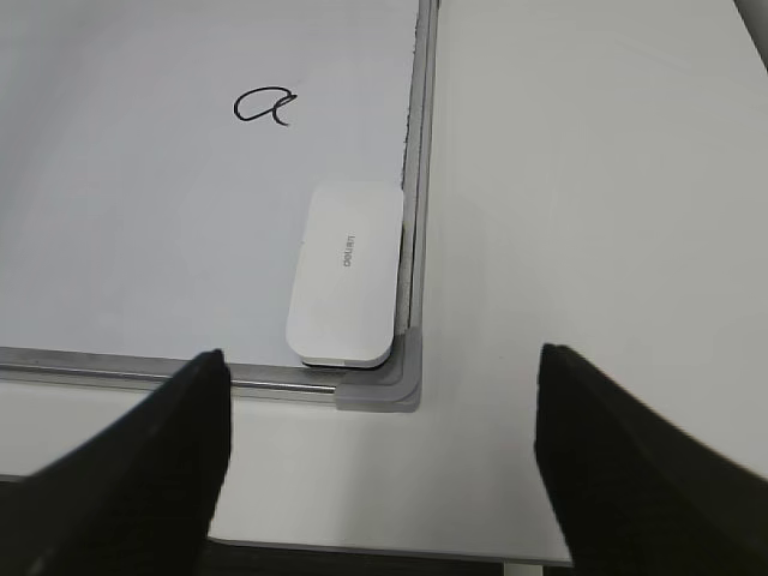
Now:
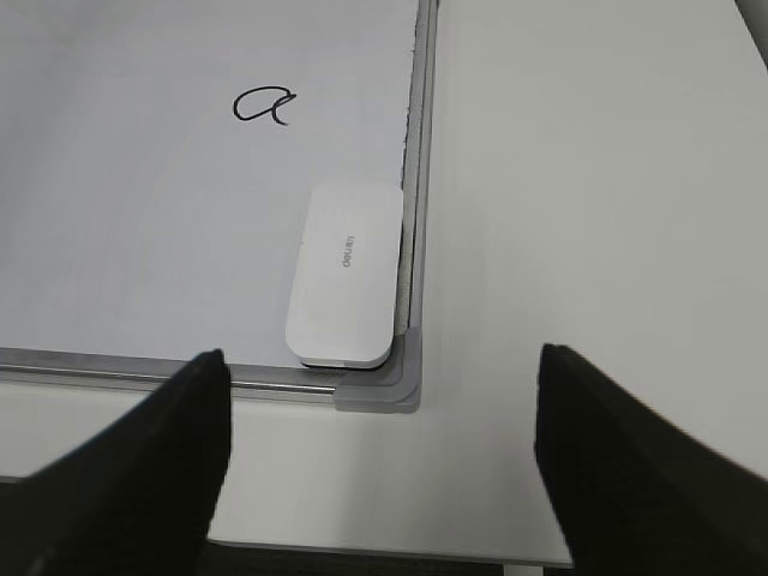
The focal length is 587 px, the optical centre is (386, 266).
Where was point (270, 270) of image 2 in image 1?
[271, 270]
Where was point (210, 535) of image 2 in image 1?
[211, 535]
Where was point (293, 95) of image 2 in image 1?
[294, 95]
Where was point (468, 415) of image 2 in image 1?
[468, 415]
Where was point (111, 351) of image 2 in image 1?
[112, 350]
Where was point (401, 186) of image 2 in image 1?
[401, 186]
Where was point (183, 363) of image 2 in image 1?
[183, 362]
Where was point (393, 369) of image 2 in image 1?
[393, 368]
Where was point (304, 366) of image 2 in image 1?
[304, 365]
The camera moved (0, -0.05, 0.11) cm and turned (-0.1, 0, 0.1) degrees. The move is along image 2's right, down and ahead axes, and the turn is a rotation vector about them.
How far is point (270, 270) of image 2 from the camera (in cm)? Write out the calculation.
Match in image 1: (271, 270)
Lens distortion: small
Corrected for the turn = (271, 270) rotated by (0.1, 0, -0.1) degrees = (271, 269)
Disparity in x = 271 − 270 = 1 px, too small to triangulate
Depth ≈ 38.3 cm
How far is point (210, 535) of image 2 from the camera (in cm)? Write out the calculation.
Match in image 1: (211, 535)
Lens distortion: small
Corrected for the turn = (211, 535) rotated by (0.1, 0, -0.1) degrees = (212, 534)
Disparity in x = 212 − 210 = 2 px, too small to triangulate
Depth ≈ 30.0 cm
